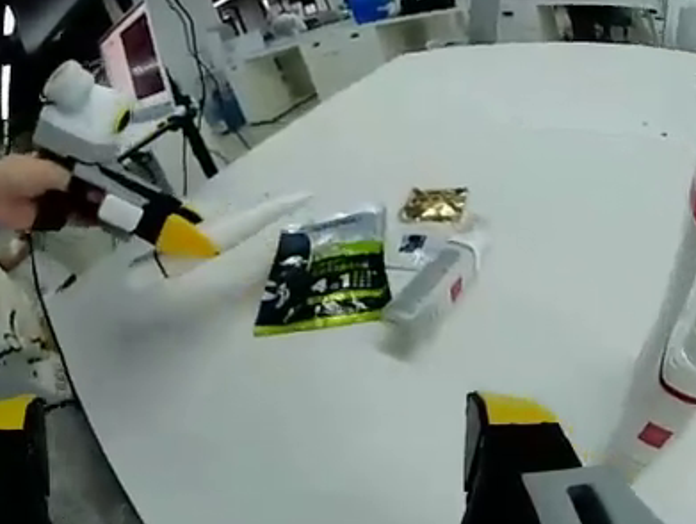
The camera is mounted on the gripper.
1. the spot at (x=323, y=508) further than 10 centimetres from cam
Yes.
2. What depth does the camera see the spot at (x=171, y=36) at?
Estimated at 337.8 centimetres.
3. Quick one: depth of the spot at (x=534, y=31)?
Roughly 171.0 centimetres from the viewpoint.
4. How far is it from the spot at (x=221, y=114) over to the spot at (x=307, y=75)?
Somewhere around 102.6 centimetres.
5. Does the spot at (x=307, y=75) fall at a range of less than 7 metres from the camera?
Yes.
